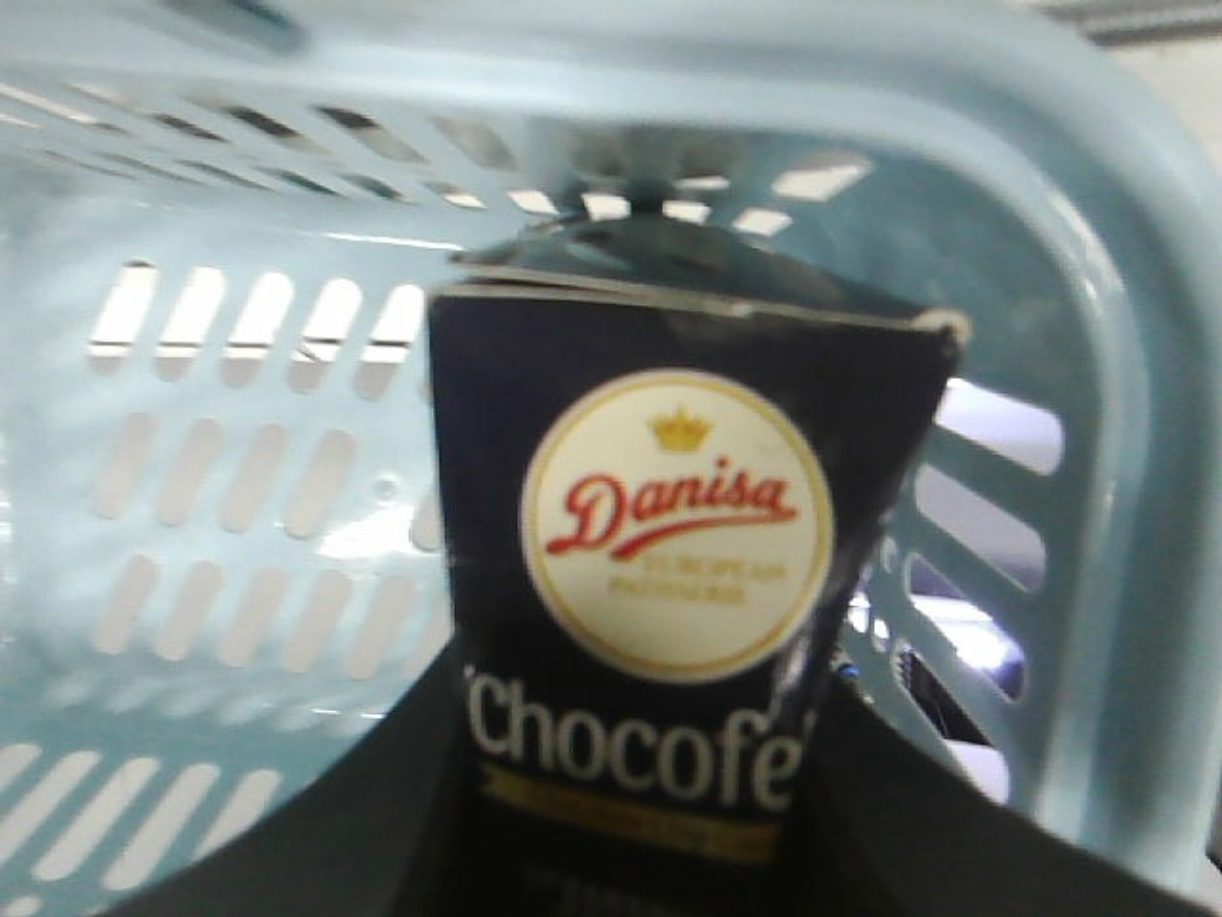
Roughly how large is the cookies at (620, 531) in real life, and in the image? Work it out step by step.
Actual size: about 5.8 cm
Edge pixels: (518, 816), (728, 234)
Size in pixels = sqrt((728 - 518)^2 + (816 - 234)^2) = 619 px
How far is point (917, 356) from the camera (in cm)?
6.6
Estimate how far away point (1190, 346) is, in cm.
9.8
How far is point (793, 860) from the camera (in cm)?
7.7
